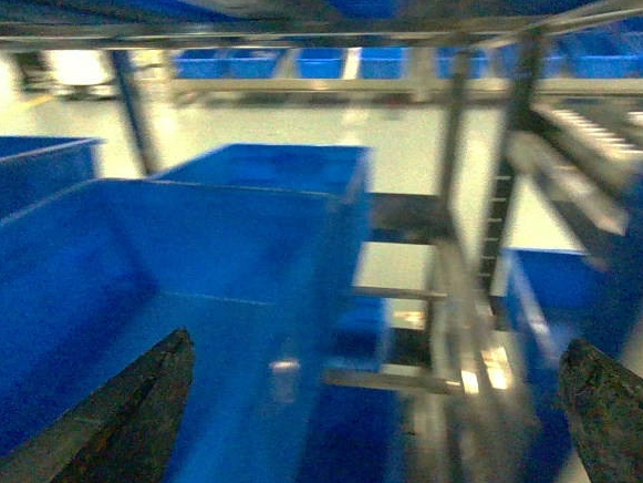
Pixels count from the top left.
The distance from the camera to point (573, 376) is 3.6 in.
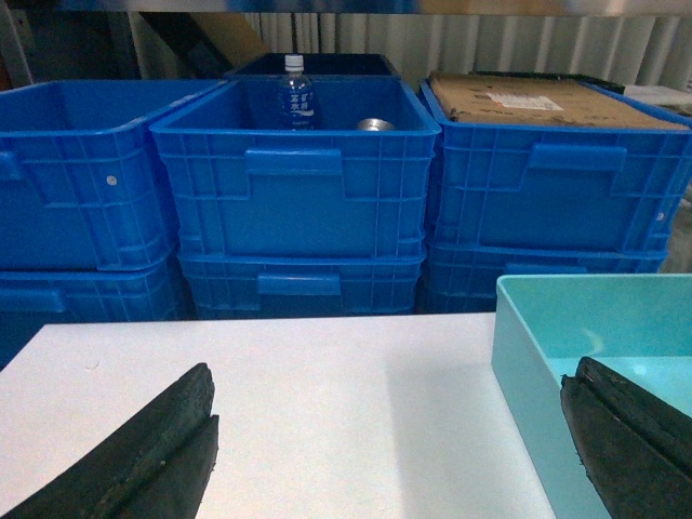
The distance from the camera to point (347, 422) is 15.4 in.
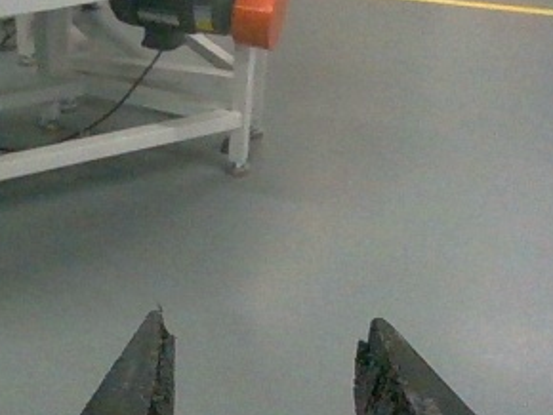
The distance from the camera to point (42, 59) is 78.5 in.
